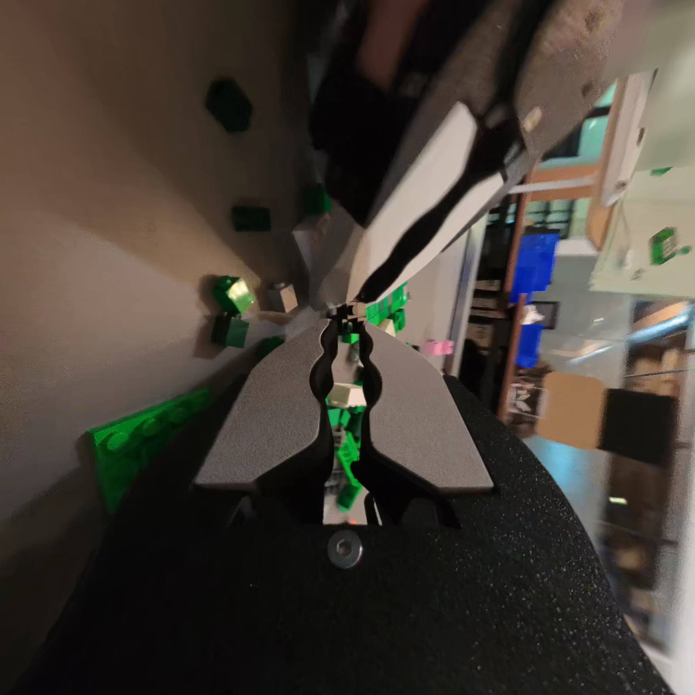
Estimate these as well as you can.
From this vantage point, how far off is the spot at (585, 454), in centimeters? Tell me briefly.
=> The spot at (585, 454) lies at roughly 307.6 cm from the camera.
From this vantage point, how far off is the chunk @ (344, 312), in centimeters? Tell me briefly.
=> The chunk @ (344, 312) lies at roughly 13.9 cm from the camera.
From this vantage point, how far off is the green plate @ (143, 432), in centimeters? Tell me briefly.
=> The green plate @ (143, 432) lies at roughly 8.1 cm from the camera.
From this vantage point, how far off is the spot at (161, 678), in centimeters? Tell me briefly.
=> The spot at (161, 678) lies at roughly 3.7 cm from the camera.
